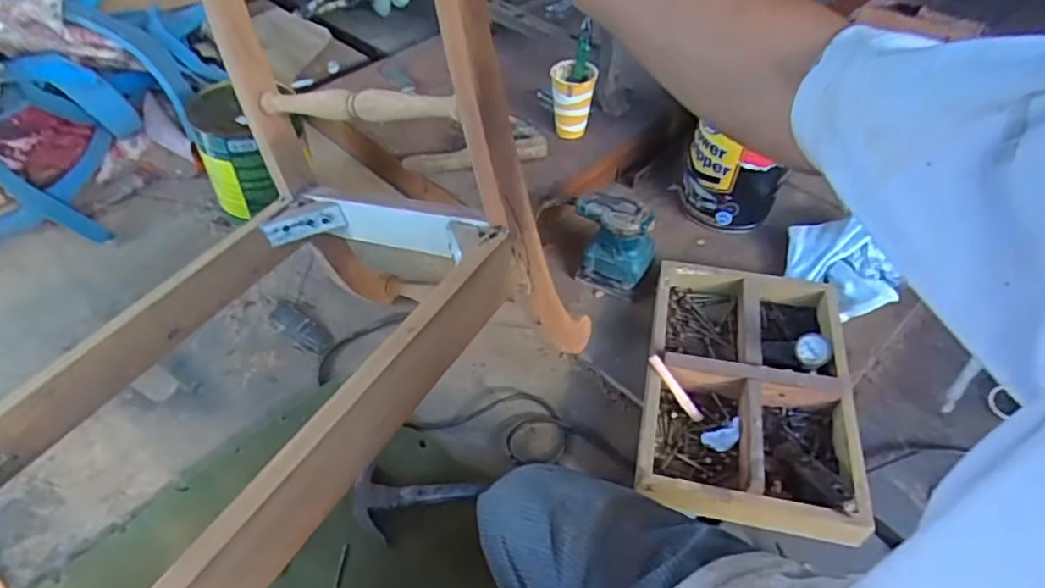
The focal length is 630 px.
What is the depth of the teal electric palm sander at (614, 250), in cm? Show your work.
Opposite edges: (615, 195), (616, 294)
Physical size ≈ 15.1 cm
Apparent size = √((616 - 615)² + (294 - 195)²) = 99 px
Distance from the camera = focal length · physical size / apparent size = 630 · 15.1 / 99 = 96.1 cm
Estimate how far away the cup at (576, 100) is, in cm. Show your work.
Opposite edges: (573, 59), (573, 140)
Physical size ≈ 14.2 cm
Apparent size = 140 - 59 = 81 px
Distance from the camera = focal length · physical size / apparent size = 630 · 14.2 / 81 = 110.4 cm
